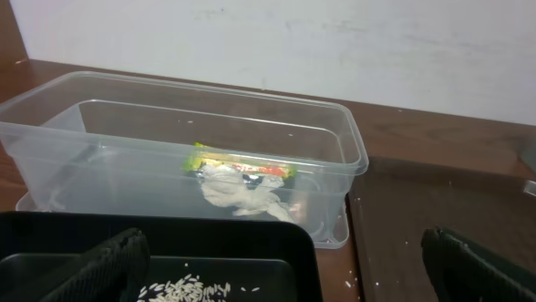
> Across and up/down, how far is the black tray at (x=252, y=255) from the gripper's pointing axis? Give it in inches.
It's 1.1 inches to the left and 5.6 inches down.
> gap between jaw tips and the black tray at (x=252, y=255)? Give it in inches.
The gap is 7.6 inches.
